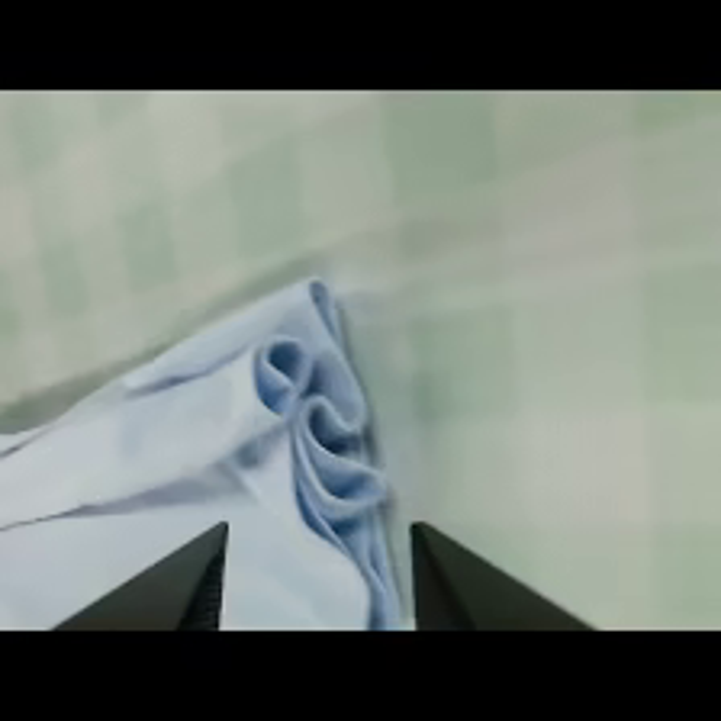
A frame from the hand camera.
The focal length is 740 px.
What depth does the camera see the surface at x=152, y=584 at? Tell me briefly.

Looks like 5.9 in.

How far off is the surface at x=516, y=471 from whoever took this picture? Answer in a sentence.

It's about 10.3 in away.

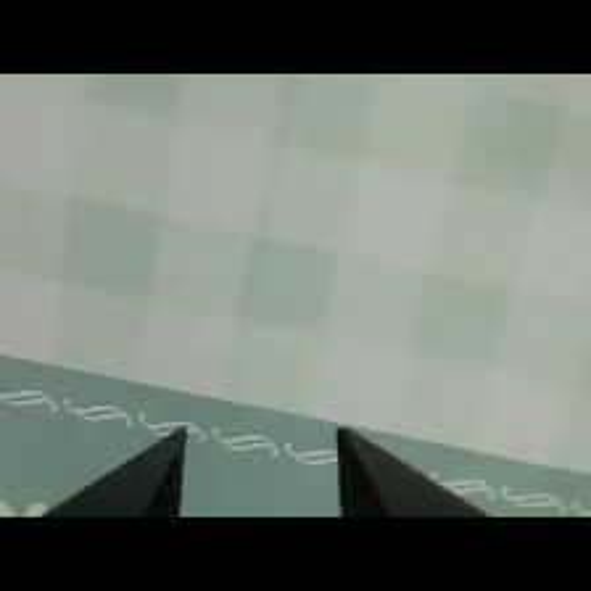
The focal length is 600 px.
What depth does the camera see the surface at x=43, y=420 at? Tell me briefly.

Looks like 11.8 in.

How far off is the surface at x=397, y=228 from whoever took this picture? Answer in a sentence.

It's about 10.9 in away.

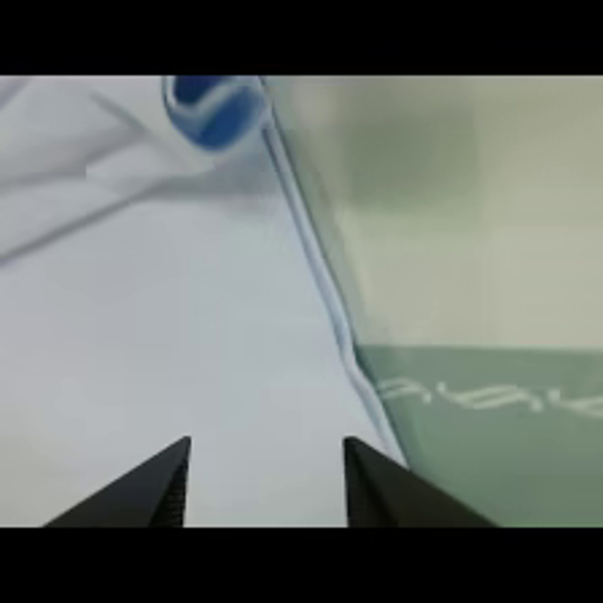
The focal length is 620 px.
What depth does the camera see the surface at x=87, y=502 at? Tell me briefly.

Looks like 5.6 in.

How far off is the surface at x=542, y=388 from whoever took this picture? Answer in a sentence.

It's about 8.1 in away.

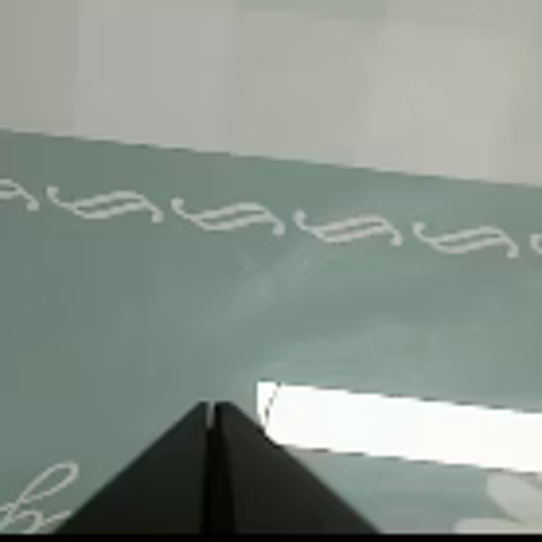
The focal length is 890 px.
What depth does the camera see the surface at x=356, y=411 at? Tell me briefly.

Looks like 12.5 in.

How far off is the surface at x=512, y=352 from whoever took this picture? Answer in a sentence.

It's about 12.4 in away.

